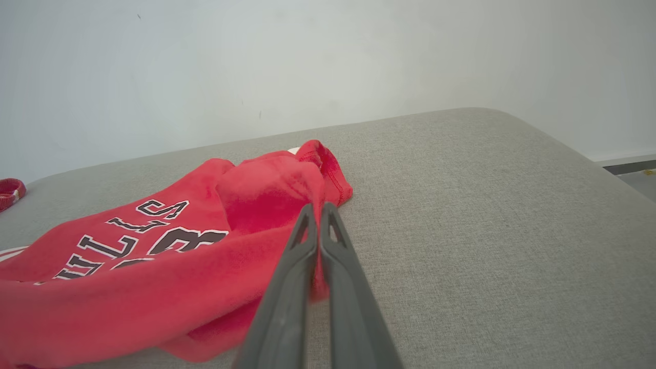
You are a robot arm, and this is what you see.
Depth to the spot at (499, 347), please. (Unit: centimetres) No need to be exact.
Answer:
16 centimeters
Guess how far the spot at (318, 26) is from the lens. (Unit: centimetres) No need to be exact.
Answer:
51 centimeters
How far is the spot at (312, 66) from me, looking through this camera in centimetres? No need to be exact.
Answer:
56 centimeters
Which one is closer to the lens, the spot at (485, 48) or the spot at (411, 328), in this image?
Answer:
the spot at (411, 328)
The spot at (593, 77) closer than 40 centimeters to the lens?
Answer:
no
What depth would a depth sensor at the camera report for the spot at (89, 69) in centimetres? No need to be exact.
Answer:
55 centimeters
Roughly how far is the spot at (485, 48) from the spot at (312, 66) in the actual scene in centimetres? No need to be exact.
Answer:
38 centimeters
